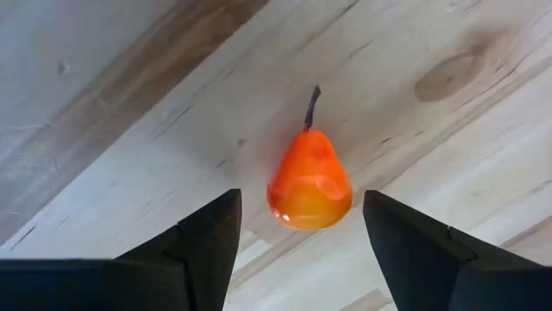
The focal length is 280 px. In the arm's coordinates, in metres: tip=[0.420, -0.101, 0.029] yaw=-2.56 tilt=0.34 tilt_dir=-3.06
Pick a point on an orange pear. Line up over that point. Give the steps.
Orange pear: at (308, 183)
Where the gripper would land: (304, 207)
Error right in the picture ≈ -0.001 m
Error up in the picture ≈ 0.015 m
Picture right, in the arm's axes = (cos(yaw), sin(yaw)) = (cos(-2.56), sin(-2.56)) = (-0.836, -0.549)
Picture up, in the arm's axes = (-sin(yaw), cos(yaw)) = (0.549, -0.836)
Move = error right × picture right + error up × picture up = -0.001 × (-0.836, -0.549) + 0.015 × (0.549, -0.836) = (0.009, -0.012) m
Target = tip + move = (0.420, -0.101) + (0.009, -0.012) = (0.429, -0.113) m
Length of the move = √(0.009² + (-0.012)²) = 0.015 m
Lined up to begin with (within 0.02 m)? 0.015 < 0.02, so yes
